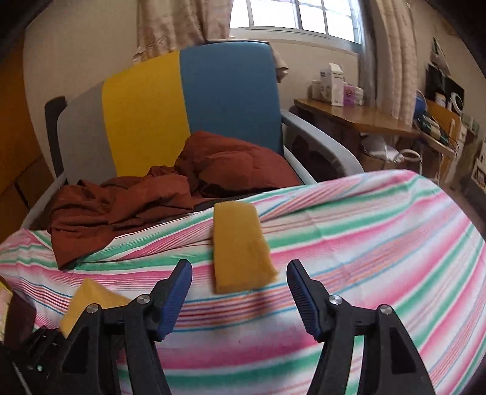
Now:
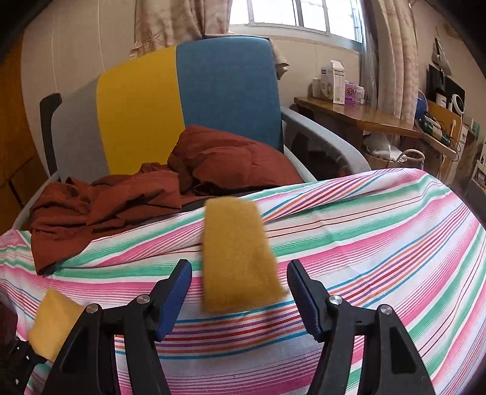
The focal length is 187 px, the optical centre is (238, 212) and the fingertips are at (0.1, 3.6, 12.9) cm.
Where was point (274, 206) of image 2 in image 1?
[272, 206]
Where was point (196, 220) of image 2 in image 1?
[207, 219]
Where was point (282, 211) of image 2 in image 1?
[279, 210]
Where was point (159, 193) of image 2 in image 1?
[173, 196]
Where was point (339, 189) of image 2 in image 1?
[330, 191]
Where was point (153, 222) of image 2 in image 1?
[169, 220]
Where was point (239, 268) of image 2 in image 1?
[242, 261]
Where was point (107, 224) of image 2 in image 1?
[127, 223]
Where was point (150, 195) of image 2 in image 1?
[166, 198]
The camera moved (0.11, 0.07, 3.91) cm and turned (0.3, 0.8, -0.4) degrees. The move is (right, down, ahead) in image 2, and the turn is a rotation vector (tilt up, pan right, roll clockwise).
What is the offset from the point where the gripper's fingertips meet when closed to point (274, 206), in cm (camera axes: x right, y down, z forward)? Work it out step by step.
In image 1: (272, 206)
Lens distortion: small
With the camera's turn undone = (272, 206) rotated by (-0.3, -0.8, 0.4) degrees = (269, 207)
Parallax in x = 269 - 274 = -5 px, too small to triangulate
Estimated depth: about 19.1 cm
Right of the camera = (x - centre x) * depth / focal length = (274 - 238) * 19.1 / 187 = 3.7 cm
Down from the camera = (y - centre y) * depth / focal length = (206 - 212) * 19.1 / 187 = -0.6 cm
From the fingertips = (right, down, depth) - fingertips = (3.7, -0.6, 19.1) - (0.1, 3.6, 12.9) = (3.6, -4.2, 6.2) cm
Between the fingers? no
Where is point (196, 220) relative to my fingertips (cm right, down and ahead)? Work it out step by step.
In image 1: (207, 219)
Lens distortion: small
With the camera's turn undone = (207, 219) rotated by (-0.3, -0.8, 0.4) degrees = (204, 220)
Parallax in x = 204 - 196 = 8 px, too small to triangulate
Estimated depth: about 19.3 cm
Right of the camera = (x - centre x) * depth / focal length = (196 - 238) * 19.3 / 187 = -4.3 cm
Down from the camera = (y - centre y) * depth / focal length = (220 - 212) * 19.3 / 187 = 0.8 cm
From the fingertips = (right, down, depth) - fingertips = (-4.3, 0.8, 19.3) - (0.1, 3.6, 12.9) = (-4.4, -2.8, 6.4) cm
Between the fingers? no
